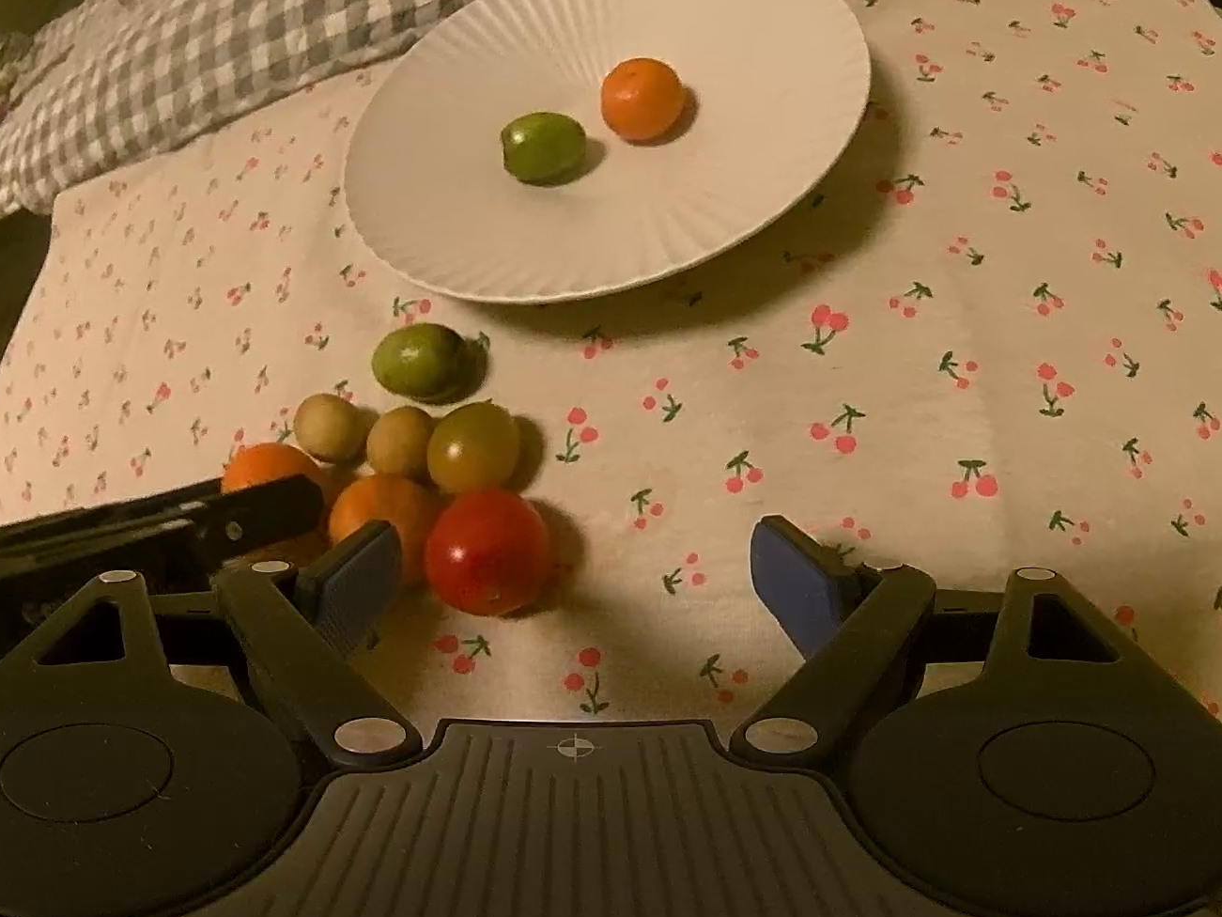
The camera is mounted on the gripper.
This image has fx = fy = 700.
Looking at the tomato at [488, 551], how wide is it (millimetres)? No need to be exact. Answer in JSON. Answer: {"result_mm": 38}
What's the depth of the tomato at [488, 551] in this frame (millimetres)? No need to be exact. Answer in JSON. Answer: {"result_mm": 187}
